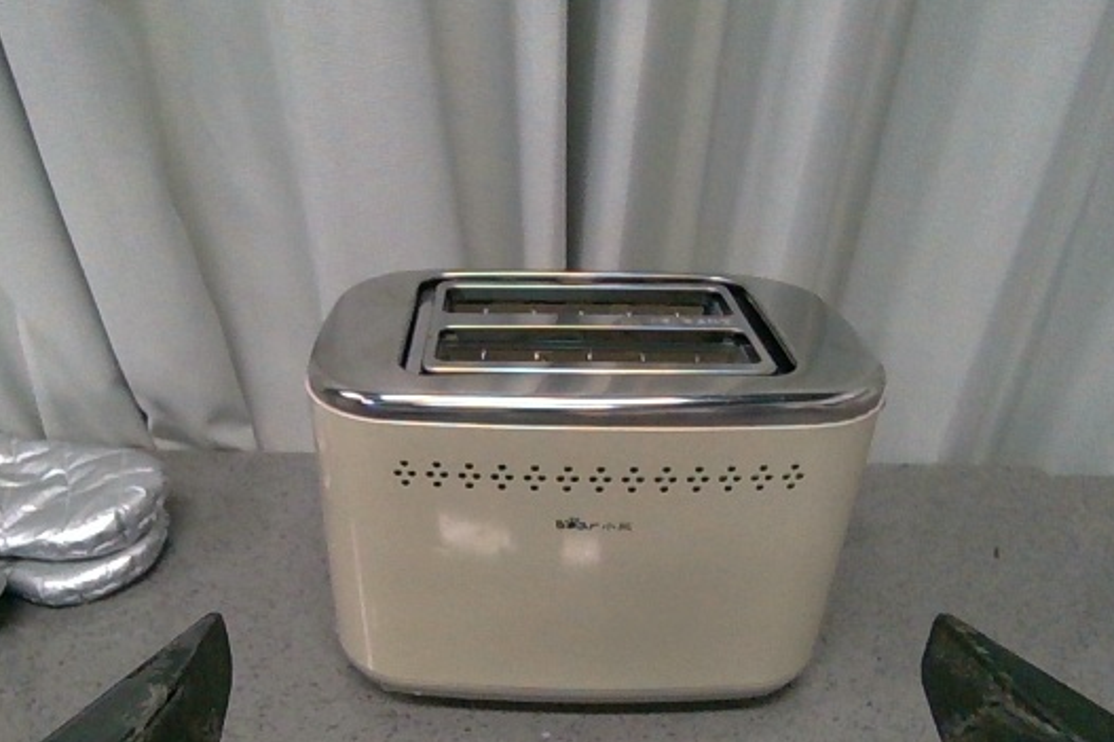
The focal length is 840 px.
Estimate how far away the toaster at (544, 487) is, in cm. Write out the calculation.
Physical span ≈ 23.1 cm
Endpoints: (323, 484), (857, 492)
Span in pixels = √((857 − 323)² + (492 − 484)²) = 534 px
Depth = focal length × physical span ÷ span in pixels = 840 × 23.1 ÷ 534 = 36.3 cm
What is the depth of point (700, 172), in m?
0.58
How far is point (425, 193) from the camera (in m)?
0.54
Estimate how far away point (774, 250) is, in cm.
55.6
